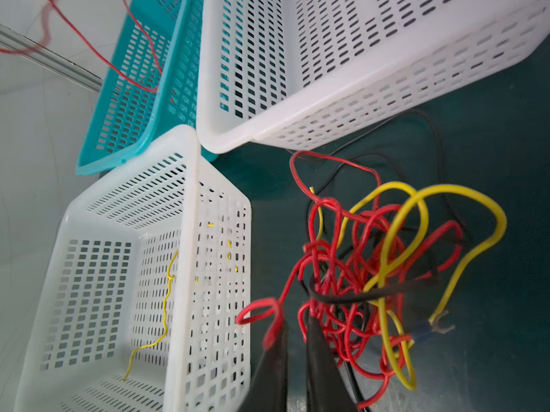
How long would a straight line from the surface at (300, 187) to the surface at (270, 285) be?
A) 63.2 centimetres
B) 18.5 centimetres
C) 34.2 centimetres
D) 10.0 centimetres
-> D
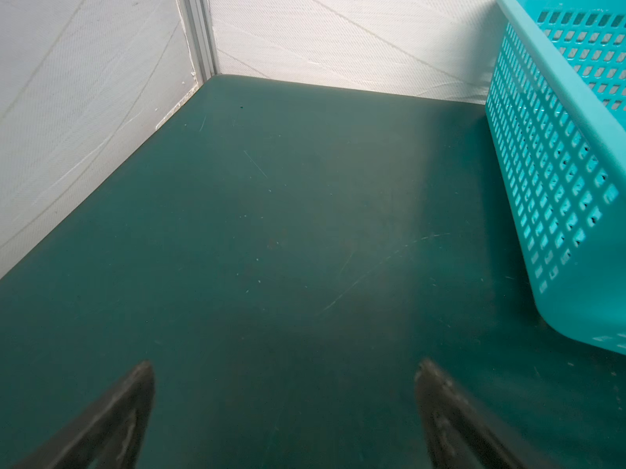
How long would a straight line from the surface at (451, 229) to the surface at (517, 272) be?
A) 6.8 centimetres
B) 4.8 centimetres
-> B
